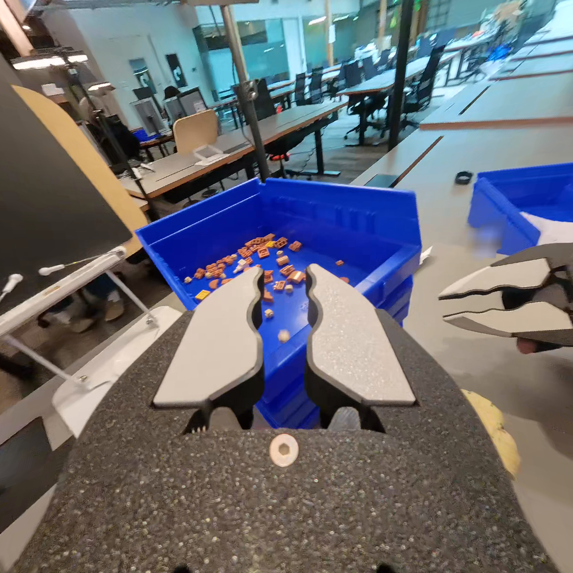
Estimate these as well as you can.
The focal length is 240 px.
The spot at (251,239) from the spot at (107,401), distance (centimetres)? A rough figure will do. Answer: roughly 39 centimetres
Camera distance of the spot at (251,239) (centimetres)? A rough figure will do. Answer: Estimated at 43 centimetres.
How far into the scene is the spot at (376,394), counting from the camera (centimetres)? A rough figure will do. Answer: 6 centimetres, roughly.
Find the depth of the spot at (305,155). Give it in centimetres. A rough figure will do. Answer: Looks like 379 centimetres.
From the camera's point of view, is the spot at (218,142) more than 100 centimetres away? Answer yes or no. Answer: yes
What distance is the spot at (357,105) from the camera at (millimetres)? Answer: Approximately 3921 millimetres.
